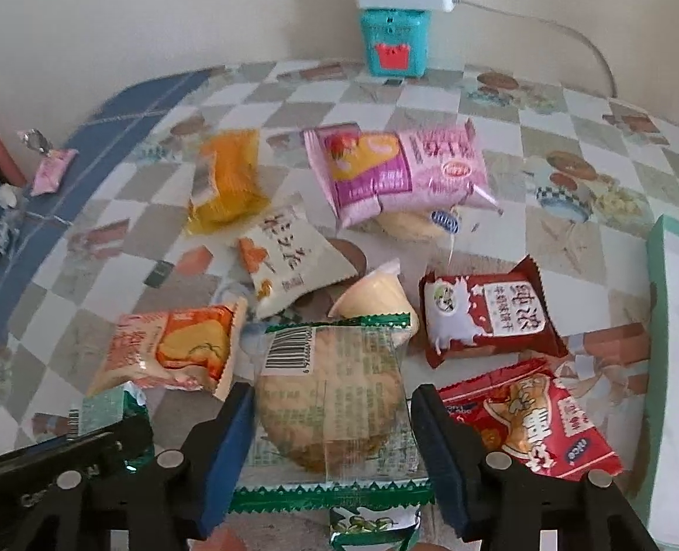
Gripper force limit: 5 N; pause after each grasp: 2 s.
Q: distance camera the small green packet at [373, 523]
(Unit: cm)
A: 12.6cm
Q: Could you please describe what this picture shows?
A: A black gripper is positioned around a clear and green packet holding something round and tan, with various other wrapped snacks spread over a checked tablecloth.
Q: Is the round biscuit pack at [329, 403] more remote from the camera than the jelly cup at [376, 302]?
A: no
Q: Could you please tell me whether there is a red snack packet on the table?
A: Yes, there is.
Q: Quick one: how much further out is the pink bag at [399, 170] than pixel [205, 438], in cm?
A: 10.0cm
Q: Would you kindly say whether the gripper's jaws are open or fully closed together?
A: They are open.
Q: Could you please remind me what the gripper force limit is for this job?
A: The gripper force limit is 5 N.
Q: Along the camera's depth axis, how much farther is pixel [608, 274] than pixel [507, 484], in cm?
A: 14.4cm
